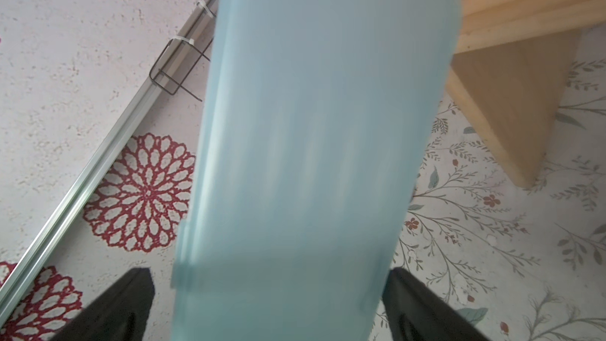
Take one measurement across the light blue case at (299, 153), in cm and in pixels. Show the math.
Physical span ≈ 7.5 cm
Edges: (200, 136), (416, 174)
Span in the image = √((416 - 200)² + (174 - 136)²) = 219 px
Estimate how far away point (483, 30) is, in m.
0.156
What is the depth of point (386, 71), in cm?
7.9
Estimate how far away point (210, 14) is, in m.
0.456
